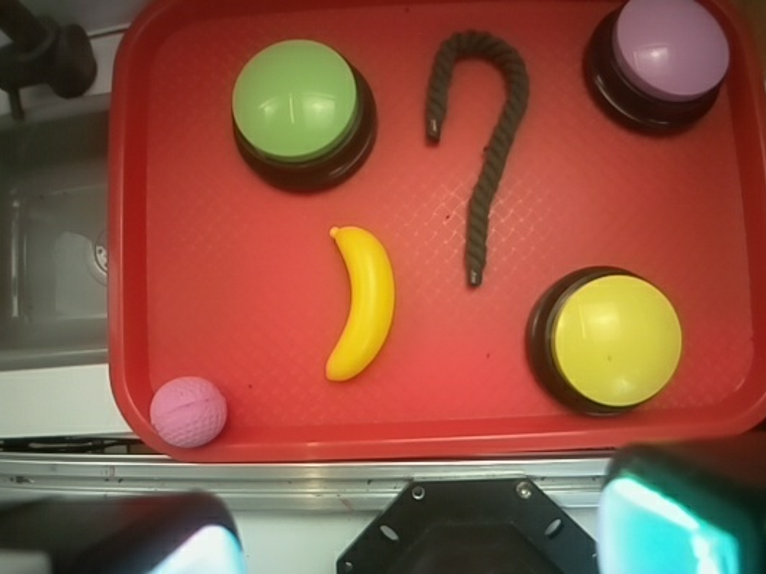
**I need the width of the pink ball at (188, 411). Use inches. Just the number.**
1.6

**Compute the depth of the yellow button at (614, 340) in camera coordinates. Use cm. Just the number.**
24.9

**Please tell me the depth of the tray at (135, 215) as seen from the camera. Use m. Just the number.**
0.275

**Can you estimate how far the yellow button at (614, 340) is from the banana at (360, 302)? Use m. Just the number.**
0.138

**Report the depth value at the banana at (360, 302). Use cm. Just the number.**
26.4

